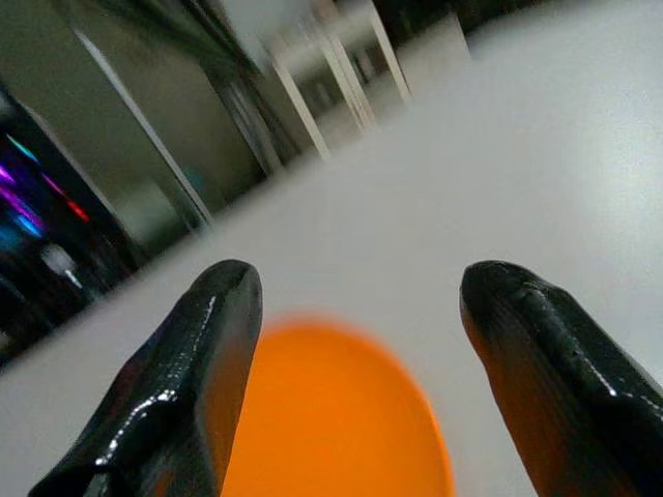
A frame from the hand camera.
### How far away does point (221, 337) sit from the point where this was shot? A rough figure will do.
Roughly 69 millimeters

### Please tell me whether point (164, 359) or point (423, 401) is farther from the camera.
Point (423, 401)

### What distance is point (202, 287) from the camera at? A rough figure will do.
Roughly 79 millimeters

